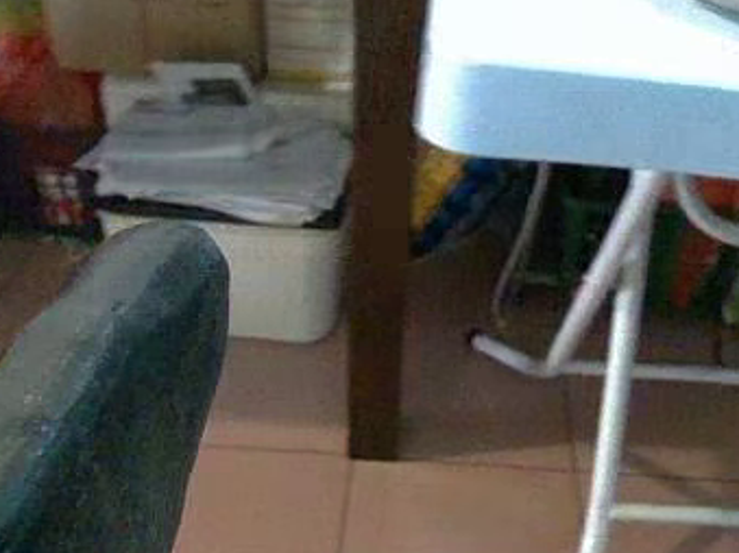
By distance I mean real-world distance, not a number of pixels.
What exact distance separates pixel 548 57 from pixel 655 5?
96 mm

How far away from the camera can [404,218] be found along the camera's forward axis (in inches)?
35.00

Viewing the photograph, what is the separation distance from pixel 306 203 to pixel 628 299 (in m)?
0.447

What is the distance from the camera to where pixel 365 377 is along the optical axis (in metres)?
1.030

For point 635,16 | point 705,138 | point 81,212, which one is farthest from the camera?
point 81,212

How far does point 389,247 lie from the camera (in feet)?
2.989

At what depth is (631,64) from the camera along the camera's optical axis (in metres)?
0.320

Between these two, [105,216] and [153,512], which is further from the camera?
[105,216]

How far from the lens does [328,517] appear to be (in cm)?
103.2

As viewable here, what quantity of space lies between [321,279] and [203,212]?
183 millimetres

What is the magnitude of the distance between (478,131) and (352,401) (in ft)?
2.456

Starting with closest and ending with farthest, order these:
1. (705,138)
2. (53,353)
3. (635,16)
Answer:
1. (53,353)
2. (705,138)
3. (635,16)

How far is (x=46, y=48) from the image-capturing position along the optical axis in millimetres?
1338

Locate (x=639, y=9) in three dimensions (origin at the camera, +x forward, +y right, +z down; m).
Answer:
(0.377, 0.119, -0.118)

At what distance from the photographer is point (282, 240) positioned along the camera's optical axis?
1152 mm

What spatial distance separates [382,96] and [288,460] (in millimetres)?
493

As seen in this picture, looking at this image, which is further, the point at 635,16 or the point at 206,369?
the point at 635,16

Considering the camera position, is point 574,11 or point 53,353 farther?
point 574,11

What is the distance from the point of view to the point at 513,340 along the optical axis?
1259 mm

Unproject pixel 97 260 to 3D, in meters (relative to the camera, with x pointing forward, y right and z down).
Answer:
(0.089, -0.026, -0.002)

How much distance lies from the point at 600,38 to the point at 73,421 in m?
0.319

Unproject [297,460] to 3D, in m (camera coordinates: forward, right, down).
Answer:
(1.098, -0.085, 0.222)

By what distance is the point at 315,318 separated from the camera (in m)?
1.255
